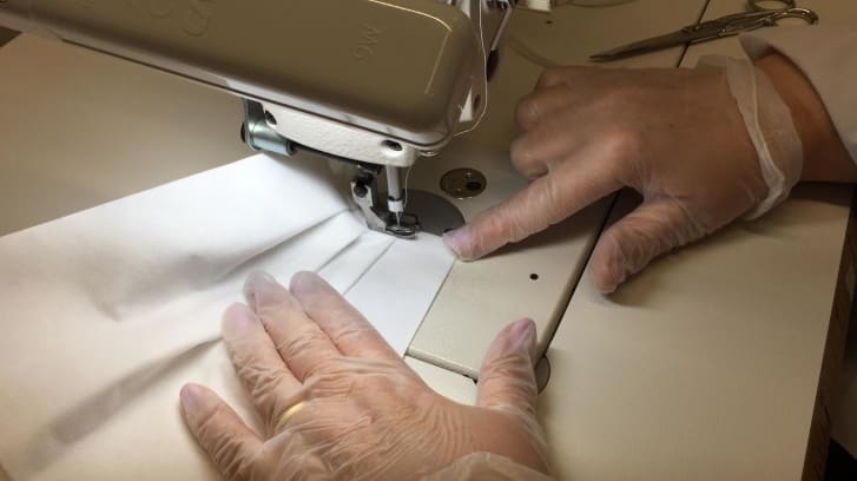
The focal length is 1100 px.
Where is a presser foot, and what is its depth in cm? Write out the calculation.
Pixel: (378, 210)
Opposite edges: (354, 177), (410, 238)
Span in the image = sqrt((410 - 354)**2 + (238 - 177)**2) = 83 px
Real span ~ 4.1 cm
Depth = focal length * real span / span in the image = 1100 * 4.1 / 83 = 54.3 cm
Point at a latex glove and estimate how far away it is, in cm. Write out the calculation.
Pixel: (643, 156)
Opposite edges: (445, 237), (791, 124)
Span in the image = sqrt((791 - 445)**2 + (237 - 124)**2) = 364 px
Real span ~ 17.7 cm
Depth = focal length * real span / span in the image = 1100 * 17.7 / 364 = 53.5 cm
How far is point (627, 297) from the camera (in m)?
0.52
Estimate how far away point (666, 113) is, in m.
0.54
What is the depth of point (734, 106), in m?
0.54
